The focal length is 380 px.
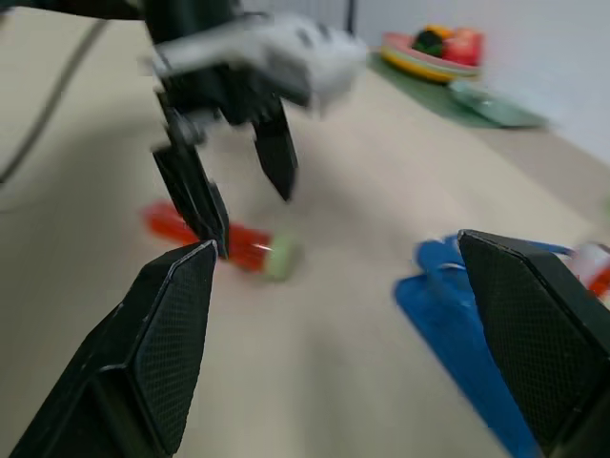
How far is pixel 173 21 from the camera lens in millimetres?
180

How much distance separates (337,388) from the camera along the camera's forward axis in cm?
21.1

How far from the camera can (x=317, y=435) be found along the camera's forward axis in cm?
19.0

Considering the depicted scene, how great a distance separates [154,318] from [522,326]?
68mm

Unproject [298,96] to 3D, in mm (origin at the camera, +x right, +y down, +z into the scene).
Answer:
(0, -54, 155)

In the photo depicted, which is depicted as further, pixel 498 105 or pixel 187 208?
pixel 498 105

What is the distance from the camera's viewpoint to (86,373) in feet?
0.182

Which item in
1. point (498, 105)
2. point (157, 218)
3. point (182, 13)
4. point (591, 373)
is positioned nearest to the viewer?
point (591, 373)

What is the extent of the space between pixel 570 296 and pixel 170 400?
0.238 ft

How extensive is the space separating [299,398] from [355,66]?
0.548ft

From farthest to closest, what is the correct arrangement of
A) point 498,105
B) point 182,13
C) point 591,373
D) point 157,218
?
point 498,105
point 157,218
point 182,13
point 591,373

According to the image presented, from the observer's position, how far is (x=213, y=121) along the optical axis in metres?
0.197

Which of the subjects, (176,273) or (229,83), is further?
(229,83)

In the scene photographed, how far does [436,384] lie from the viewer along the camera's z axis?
0.739 ft

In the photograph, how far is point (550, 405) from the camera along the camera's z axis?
0.213 ft

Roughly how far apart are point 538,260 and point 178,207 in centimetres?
17.1

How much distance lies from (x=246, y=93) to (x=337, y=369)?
161 mm

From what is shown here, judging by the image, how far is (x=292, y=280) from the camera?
263 mm

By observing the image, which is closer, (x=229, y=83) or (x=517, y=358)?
(x=517, y=358)

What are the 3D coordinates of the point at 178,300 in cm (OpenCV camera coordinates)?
(-2.4, 1.4, 7.4)

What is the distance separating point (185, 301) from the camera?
77 millimetres

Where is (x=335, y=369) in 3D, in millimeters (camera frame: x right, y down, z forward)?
(21, 82, 219)
